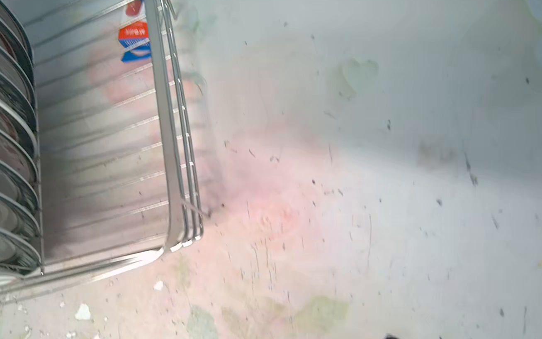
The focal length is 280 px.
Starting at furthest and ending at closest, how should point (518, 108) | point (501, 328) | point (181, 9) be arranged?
point (181, 9)
point (518, 108)
point (501, 328)

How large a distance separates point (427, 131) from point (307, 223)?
0.436ft

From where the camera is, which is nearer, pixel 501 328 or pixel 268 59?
pixel 501 328

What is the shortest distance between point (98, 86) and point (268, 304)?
323 mm

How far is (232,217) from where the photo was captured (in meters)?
0.284

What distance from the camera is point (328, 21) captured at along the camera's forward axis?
31.8 centimetres

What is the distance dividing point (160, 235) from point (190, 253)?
4.0cm

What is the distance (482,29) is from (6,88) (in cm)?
44.8

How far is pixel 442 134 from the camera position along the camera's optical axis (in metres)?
0.276

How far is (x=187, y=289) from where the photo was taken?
274 mm

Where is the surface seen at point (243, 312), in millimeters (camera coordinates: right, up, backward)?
(-28, -131, -262)

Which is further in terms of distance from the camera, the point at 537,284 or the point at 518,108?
the point at 518,108

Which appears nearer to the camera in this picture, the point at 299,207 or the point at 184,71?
the point at 299,207

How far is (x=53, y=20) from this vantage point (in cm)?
38.3

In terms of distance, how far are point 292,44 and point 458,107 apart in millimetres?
167

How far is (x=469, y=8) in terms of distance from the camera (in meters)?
0.300

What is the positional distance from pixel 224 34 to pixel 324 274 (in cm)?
26.8

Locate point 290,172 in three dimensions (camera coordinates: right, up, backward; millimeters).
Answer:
(18, -5, -287)

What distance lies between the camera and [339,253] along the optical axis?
0.263 meters

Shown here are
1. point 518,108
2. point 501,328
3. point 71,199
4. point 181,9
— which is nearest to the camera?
point 501,328

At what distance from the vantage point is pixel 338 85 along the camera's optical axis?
0.300 m

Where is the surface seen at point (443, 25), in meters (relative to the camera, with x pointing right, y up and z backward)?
(0.159, 0.126, -0.300)

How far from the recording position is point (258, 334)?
0.839 feet
